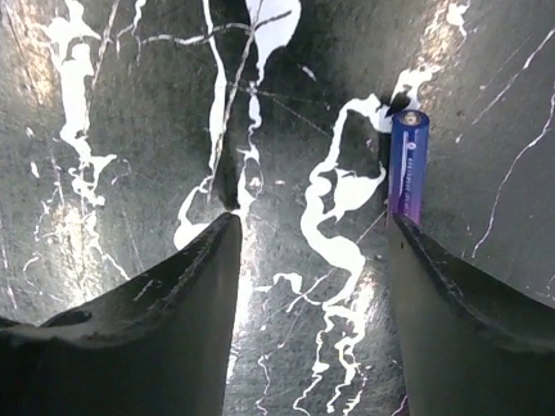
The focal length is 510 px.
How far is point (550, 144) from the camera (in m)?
0.156
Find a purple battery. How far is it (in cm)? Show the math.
Pixel: (410, 125)
Edges: (389, 165), (425, 167)
Span in the image = √((425 - 389)² + (167 - 165)²) = 36 px
Actual span ≈ 1.0 cm
Depth = focal length · actual span / span in the image = 510 · 1.0 / 36 = 14.2 cm
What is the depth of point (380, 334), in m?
0.206
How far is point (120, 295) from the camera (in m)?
0.088
